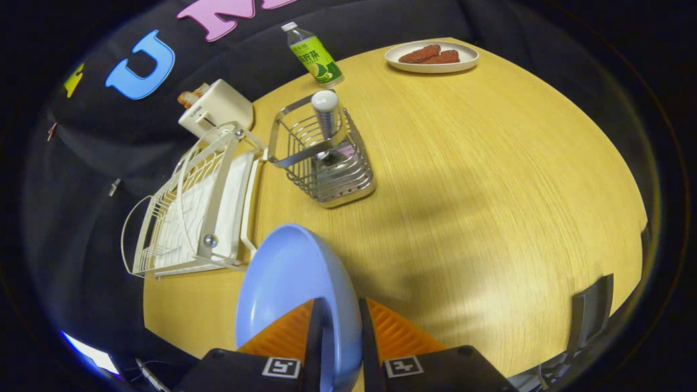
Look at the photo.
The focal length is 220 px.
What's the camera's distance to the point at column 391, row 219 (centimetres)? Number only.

20.5

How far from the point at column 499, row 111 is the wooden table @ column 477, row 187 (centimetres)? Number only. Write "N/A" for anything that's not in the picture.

15.2

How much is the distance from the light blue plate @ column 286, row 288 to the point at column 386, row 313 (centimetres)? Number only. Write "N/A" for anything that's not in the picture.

12.7

